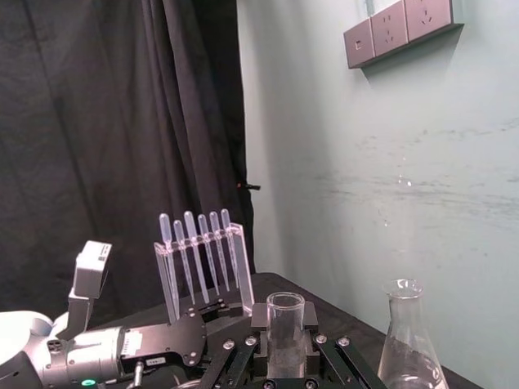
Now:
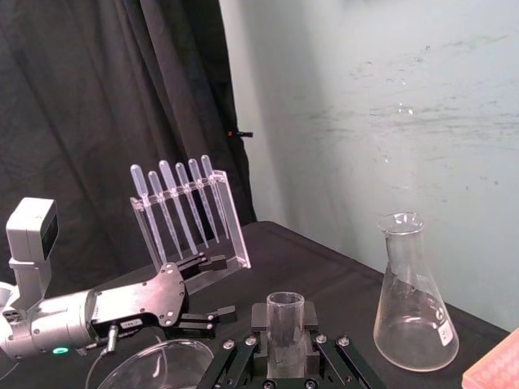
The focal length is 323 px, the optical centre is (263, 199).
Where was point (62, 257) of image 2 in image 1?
[62, 291]
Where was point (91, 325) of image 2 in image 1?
[120, 360]
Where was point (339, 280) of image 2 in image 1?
[341, 336]
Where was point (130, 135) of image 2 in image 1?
[146, 179]
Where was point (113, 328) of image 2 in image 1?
[139, 364]
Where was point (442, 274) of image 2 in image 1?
[436, 338]
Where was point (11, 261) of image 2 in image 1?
[71, 295]
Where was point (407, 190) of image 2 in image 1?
[404, 254]
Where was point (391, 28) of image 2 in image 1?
[393, 111]
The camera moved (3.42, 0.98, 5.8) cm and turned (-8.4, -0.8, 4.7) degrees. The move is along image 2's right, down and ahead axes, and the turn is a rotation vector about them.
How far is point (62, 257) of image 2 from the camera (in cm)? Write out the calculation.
In image 1: (62, 291)
Lens distortion: small
Corrected for the turn = (62, 291) rotated by (8.4, 0.8, -4.7) degrees = (81, 256)
Disparity in x = 81 - 62 = 19 px
Pixels from centre = 81 - 263 = -182 px
Depth = (focal length * move right - pixels from centre * move ahead) / disparity = (323 * 3.42 - (-182) * 5.8) / 19 = (1104.66 - (-1055.6)) / 19 = 2160.26 / 19 = 113.7 cm
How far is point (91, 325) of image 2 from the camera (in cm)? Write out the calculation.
In image 1: (120, 360)
Lens distortion: small
Corrected for the turn = (120, 360) rotated by (8.4, 0.8, -4.7) degrees = (145, 314)
Disparity in x = 145 - 91 = 54 px
Pixels from centre = 145 - 263 = -118 px
Depth = (focal length * move right - pixels from centre * move ahead) / disparity = (323 * 3.42 - (-118) * 5.8) / 54 = (1104.66 - (-684.4)) / 54 = 1789.06 / 54 = 33.1 cm
